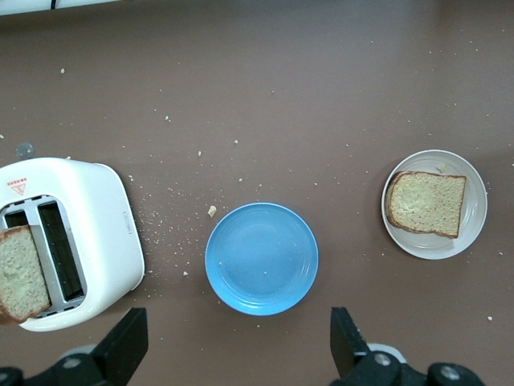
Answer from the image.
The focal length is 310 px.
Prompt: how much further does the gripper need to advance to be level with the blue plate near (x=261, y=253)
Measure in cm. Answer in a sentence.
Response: Depth-wise, along the approach, the blue plate lies in front of the fingers by 39.1 centimeters.

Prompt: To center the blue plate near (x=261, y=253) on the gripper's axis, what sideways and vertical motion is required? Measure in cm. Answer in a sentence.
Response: It's 1.3 centimeters to the right and 7.5 centimeters down in the gripper's frame.

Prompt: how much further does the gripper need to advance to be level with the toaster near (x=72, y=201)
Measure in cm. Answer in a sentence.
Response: Depth-wise, along the approach, the toaster lies in front of the fingers by 23.2 centimeters.

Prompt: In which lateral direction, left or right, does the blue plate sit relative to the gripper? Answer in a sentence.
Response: To line up with the blue plate, the gripper must shift right.

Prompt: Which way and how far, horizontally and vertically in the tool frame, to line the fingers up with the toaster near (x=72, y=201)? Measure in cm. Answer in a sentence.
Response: Move the gripper 22.8 centimeters to the left and 3.6 centimeters up.

